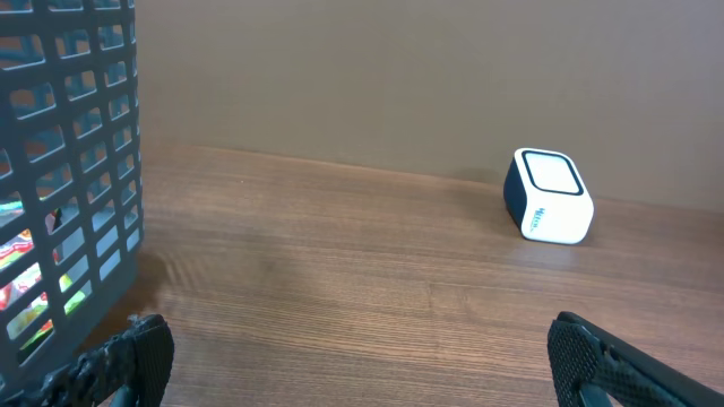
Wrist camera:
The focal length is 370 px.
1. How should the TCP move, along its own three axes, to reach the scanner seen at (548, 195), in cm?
23.7 centimeters to the right / 12.4 centimeters down / 35.6 centimeters forward
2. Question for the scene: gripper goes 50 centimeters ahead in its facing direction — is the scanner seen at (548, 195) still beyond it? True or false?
False
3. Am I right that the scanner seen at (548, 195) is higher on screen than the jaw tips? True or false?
True
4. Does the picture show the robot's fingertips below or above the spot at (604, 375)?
Above
